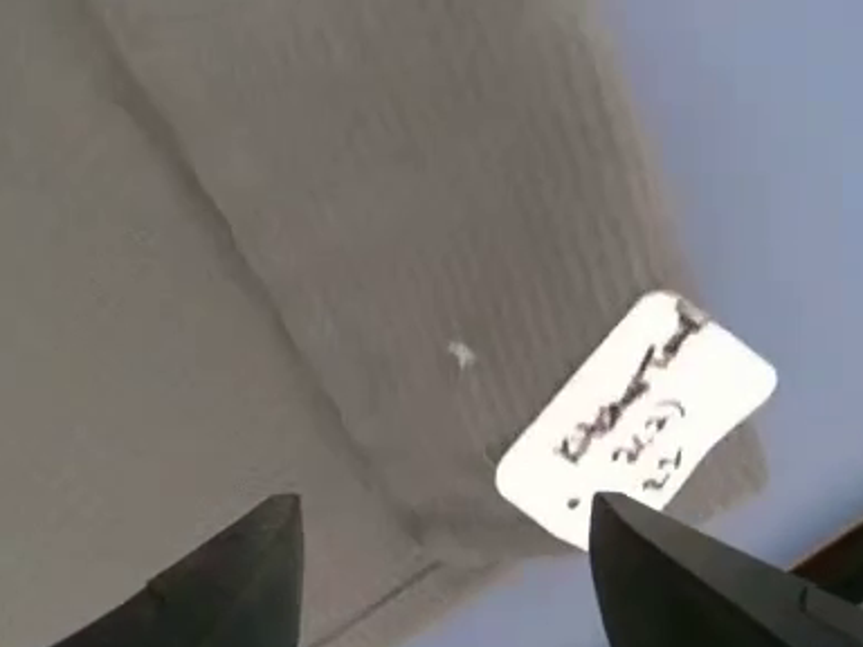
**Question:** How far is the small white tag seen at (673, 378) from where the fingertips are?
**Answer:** 0.086 m

